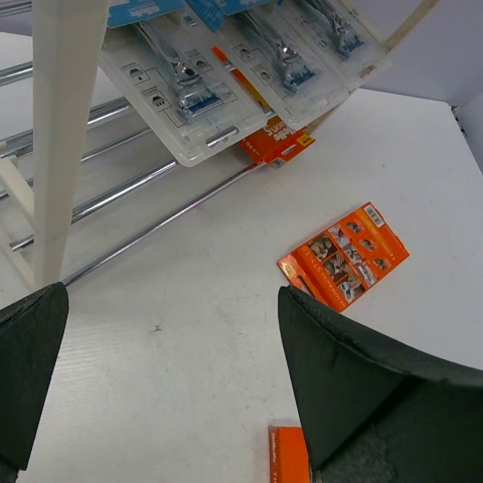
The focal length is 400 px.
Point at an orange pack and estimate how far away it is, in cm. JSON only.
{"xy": [337, 266], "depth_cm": 52.2}
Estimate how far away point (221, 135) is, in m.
0.31
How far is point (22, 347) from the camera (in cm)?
10.7
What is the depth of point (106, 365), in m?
0.40
